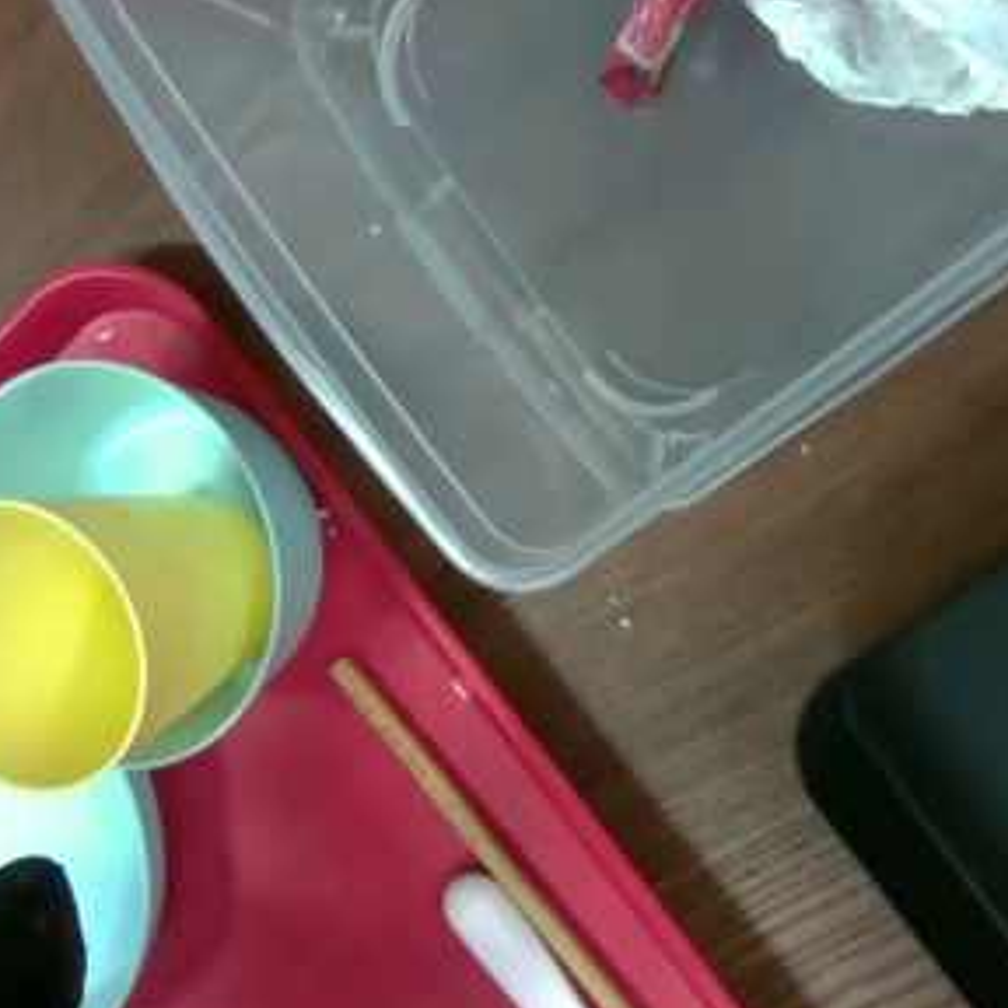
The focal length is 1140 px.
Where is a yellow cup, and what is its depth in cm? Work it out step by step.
Position in the image: (85, 603)
Edge pixels: (85, 498), (85, 778)
Apparent size = 778 − 498 = 280 px
Physical size ≈ 7.1 cm
Depth = focal length × physical size / apparent size = 1140 × 7.1 / 280 = 28.9 cm
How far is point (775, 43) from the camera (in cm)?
30.2
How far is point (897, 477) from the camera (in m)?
0.313
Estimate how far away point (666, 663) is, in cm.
33.7
